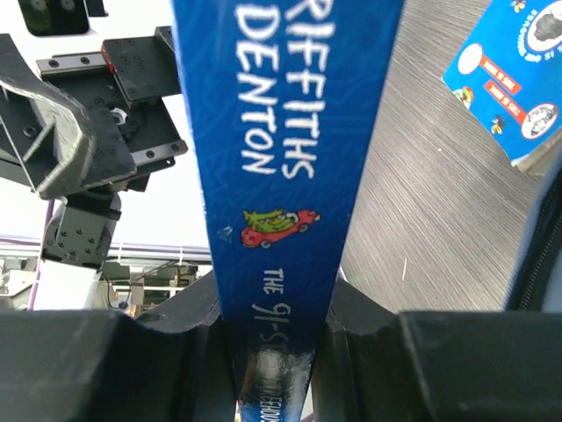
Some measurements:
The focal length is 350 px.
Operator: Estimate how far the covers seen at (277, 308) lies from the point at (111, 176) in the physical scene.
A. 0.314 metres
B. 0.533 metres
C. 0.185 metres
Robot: C. 0.185 metres
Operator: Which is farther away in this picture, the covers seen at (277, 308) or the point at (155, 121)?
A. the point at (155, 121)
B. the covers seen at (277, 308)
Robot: A. the point at (155, 121)
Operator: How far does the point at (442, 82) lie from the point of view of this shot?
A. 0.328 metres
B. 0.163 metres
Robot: A. 0.328 metres
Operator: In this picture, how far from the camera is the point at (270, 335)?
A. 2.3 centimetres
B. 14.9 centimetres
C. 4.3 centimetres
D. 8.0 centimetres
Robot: D. 8.0 centimetres
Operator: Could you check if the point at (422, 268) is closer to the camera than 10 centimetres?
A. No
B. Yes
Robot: A. No
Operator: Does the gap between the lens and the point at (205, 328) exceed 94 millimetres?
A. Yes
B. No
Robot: B. No
